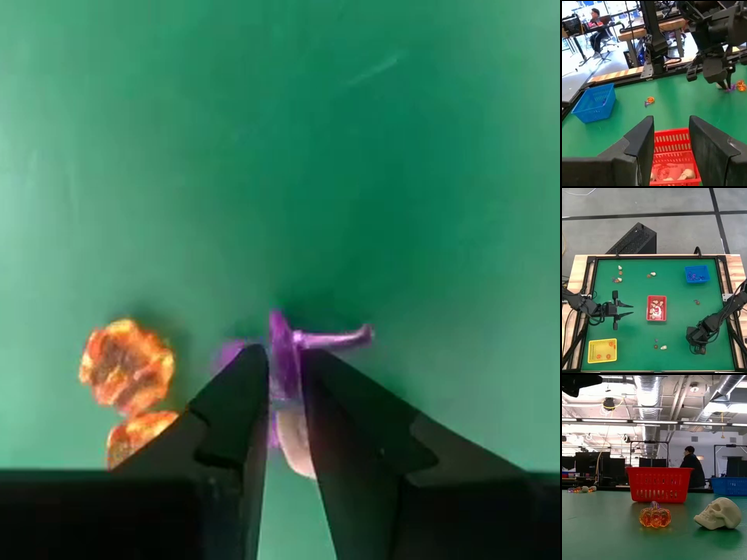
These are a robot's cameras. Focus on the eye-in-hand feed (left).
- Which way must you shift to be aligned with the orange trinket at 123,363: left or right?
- left
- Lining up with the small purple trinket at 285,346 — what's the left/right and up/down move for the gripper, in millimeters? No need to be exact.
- left 2 mm; up 8 mm
